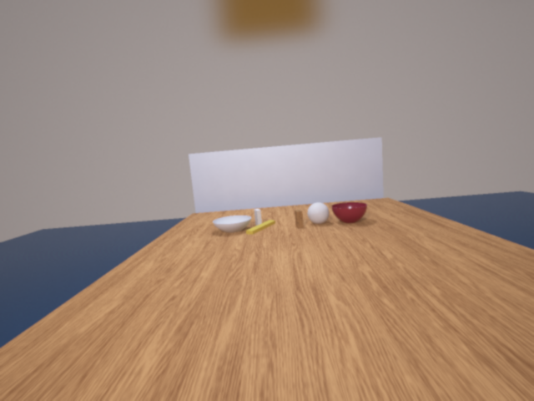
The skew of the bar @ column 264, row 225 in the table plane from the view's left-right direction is 60°.
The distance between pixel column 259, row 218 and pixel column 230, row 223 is 0.105m.
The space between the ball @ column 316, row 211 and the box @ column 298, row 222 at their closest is 0.026m.
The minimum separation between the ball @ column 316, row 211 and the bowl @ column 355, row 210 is 0.010m.
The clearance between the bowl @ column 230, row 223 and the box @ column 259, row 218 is 0.022m.
